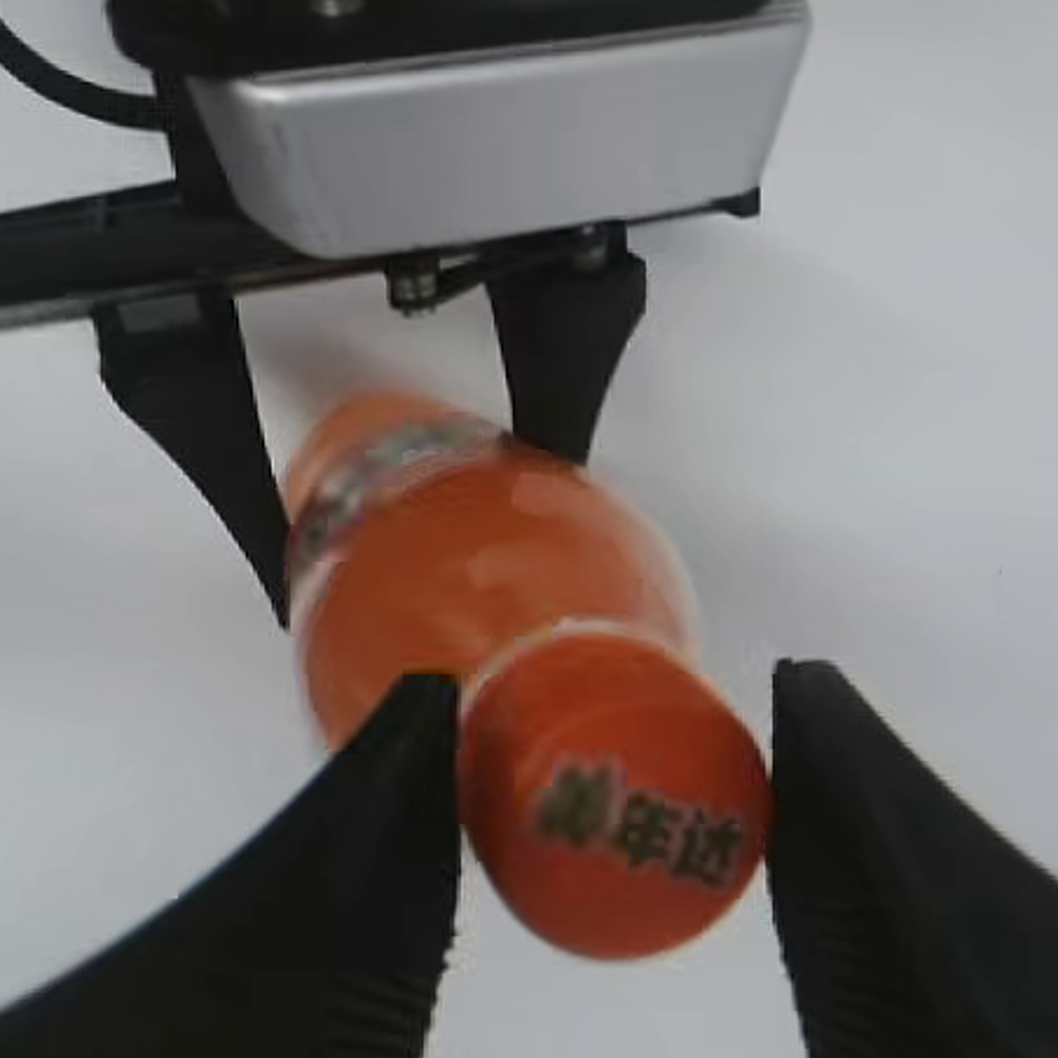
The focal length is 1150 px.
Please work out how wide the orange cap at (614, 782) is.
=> The orange cap at (614, 782) measures 29 millimetres across.
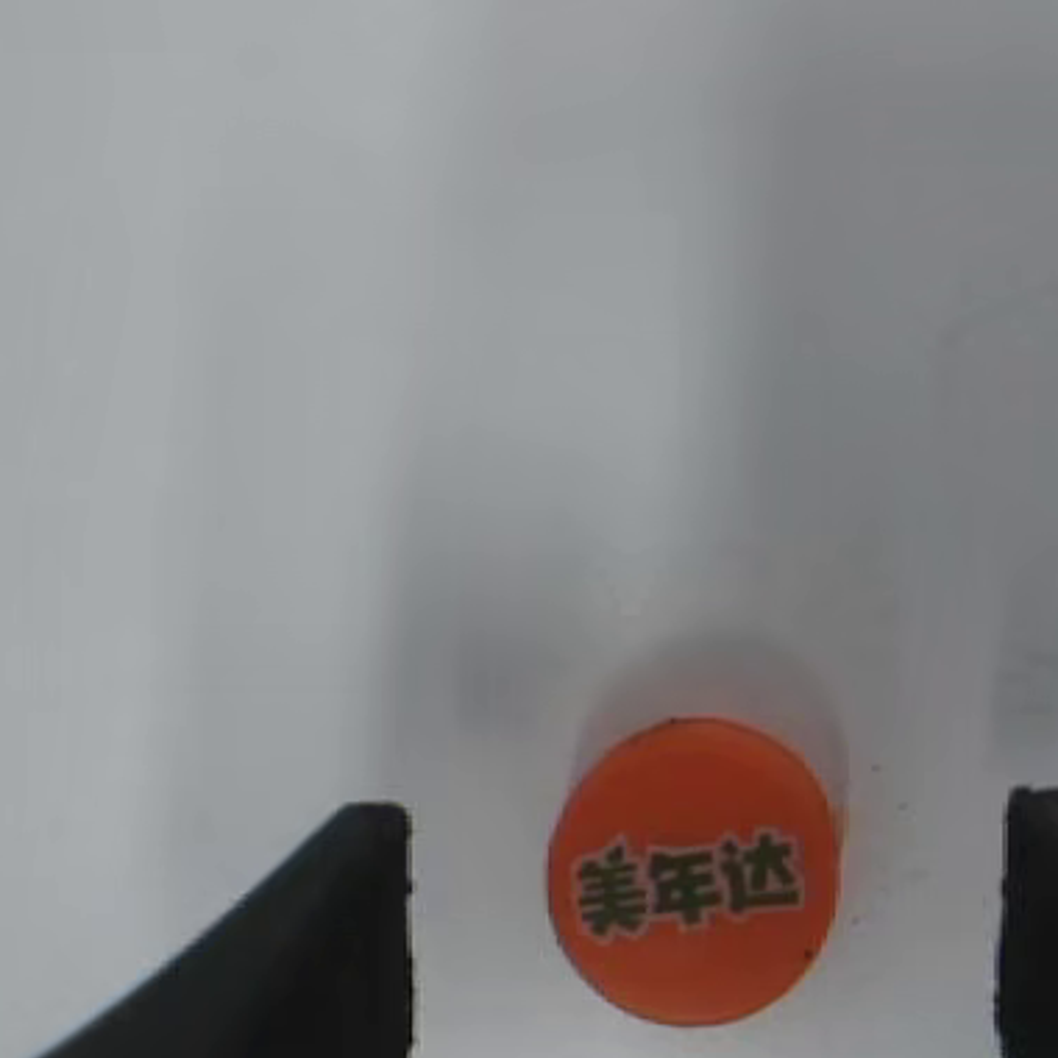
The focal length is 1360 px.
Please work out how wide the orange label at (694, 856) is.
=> The orange label at (694, 856) measures 29 millimetres across.
